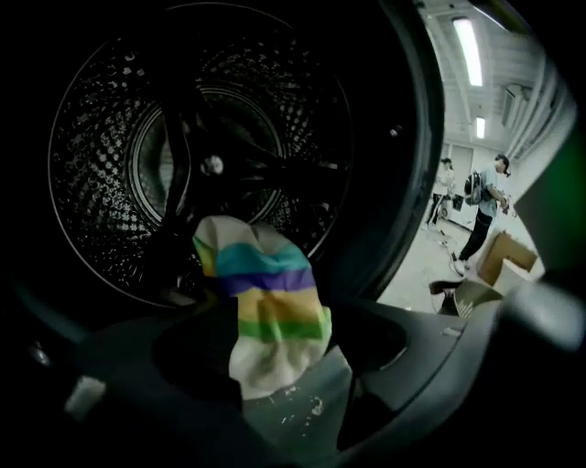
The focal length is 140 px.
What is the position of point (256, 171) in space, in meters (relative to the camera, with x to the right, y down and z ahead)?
(-0.117, -0.215, 0.462)

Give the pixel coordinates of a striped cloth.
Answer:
(265,306)

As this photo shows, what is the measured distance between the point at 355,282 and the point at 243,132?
0.488 metres

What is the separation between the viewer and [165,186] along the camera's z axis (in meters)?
0.316

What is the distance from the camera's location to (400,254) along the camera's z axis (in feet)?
0.593

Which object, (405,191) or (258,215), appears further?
(258,215)

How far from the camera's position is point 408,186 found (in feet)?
0.367

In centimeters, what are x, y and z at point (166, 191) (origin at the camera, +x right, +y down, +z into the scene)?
(-37.0, -12.1, 32.3)

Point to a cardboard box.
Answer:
(509, 255)

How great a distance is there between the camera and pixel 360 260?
153 millimetres

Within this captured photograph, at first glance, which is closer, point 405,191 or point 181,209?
point 405,191

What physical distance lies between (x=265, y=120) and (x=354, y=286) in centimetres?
53.8

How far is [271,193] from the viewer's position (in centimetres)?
52.5

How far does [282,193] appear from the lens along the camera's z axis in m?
0.536

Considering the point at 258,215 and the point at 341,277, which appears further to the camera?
the point at 258,215

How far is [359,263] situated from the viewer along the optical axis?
0.504 ft

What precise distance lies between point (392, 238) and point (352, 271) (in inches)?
2.42

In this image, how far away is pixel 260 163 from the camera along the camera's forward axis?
17.78 inches

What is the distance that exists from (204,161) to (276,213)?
315 millimetres
